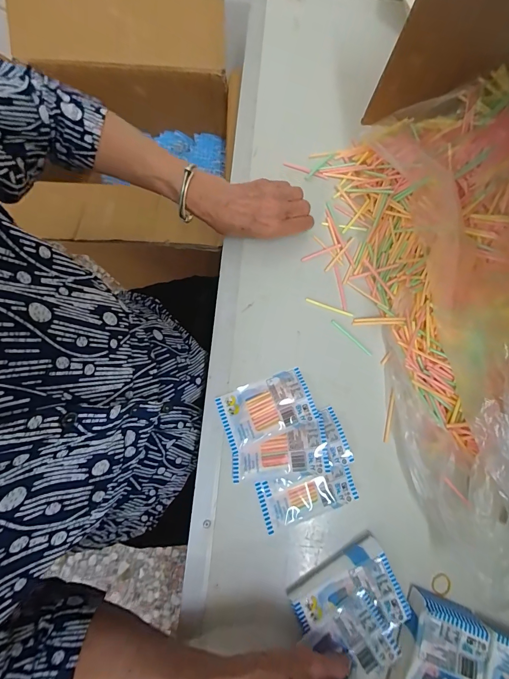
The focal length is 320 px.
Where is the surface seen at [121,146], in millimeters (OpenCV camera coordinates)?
(-135, -200, 340)

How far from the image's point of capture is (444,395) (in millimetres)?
360

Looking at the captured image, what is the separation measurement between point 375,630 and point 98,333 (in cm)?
39.5

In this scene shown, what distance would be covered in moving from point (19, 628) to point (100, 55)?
0.807 metres

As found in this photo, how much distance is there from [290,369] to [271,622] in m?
0.252

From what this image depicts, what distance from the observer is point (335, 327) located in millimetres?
401

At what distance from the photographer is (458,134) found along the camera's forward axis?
38.1cm

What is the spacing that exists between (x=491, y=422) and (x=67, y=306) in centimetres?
35.4

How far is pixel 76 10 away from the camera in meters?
0.561

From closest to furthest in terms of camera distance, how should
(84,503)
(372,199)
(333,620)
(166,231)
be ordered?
(84,503), (333,620), (372,199), (166,231)

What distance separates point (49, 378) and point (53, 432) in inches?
1.50

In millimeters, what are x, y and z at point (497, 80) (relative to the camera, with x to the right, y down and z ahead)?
(295, -313, 353)

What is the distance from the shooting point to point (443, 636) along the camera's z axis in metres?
0.316

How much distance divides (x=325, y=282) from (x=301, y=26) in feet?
1.436

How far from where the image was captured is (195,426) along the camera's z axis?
451 millimetres

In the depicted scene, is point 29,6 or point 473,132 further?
point 29,6

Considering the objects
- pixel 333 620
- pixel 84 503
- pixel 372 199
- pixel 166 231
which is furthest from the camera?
pixel 166 231

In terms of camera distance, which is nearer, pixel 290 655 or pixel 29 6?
pixel 290 655

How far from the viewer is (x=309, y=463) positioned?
35.4cm

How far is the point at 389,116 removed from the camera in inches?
15.72

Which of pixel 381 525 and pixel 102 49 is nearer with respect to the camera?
pixel 381 525

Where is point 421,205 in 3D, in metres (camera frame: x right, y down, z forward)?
(0.215, -0.172, 0.389)

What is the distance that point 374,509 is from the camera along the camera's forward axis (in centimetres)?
35.5
